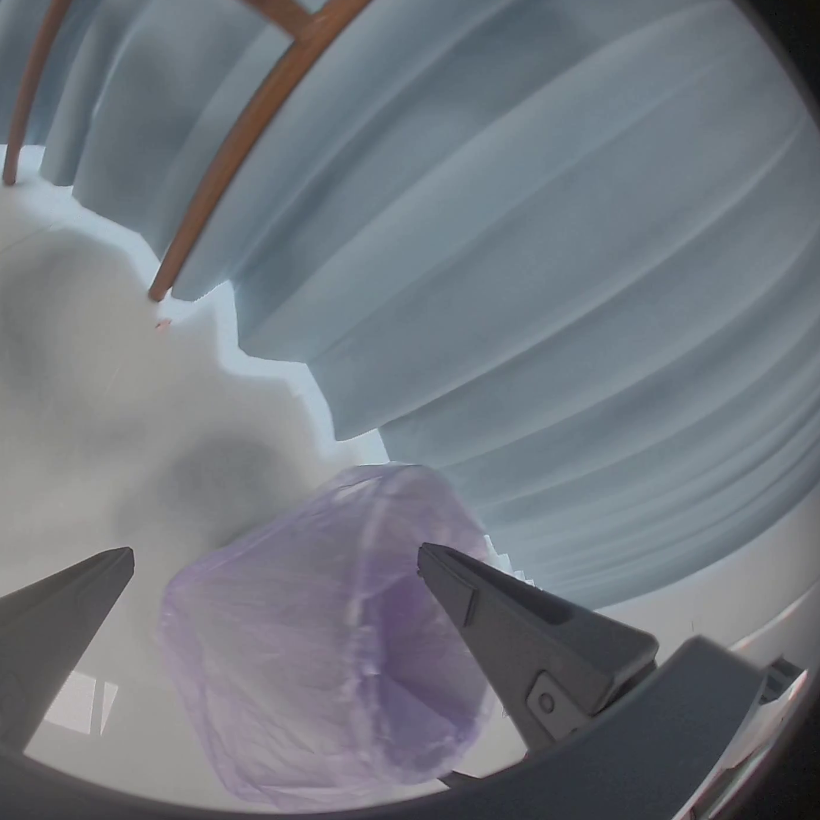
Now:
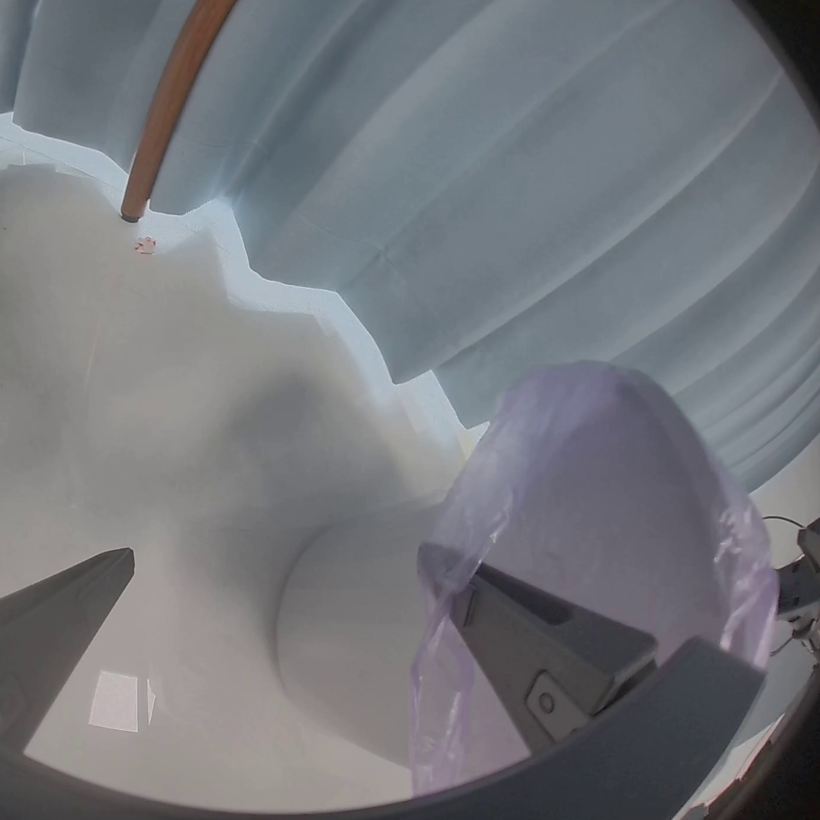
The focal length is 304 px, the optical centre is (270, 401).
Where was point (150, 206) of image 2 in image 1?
[172, 292]
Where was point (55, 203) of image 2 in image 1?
[101, 280]
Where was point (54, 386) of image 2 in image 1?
[100, 424]
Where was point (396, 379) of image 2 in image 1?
[339, 436]
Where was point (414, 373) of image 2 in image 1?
[358, 432]
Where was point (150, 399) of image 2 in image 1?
[158, 438]
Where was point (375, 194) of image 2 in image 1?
[330, 306]
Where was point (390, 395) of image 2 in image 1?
[333, 449]
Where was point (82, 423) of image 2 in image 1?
[116, 449]
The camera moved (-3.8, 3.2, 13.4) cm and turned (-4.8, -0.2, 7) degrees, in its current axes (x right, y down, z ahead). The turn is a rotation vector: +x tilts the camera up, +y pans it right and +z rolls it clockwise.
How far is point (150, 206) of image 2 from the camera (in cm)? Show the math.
Match in image 1: (172, 292)
Lens distortion: too large to triangulate
Depth by eye ≈ 27.6 cm
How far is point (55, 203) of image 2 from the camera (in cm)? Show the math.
Match in image 1: (101, 280)
Lens distortion: too large to triangulate
Depth by eye ≈ 24.4 cm
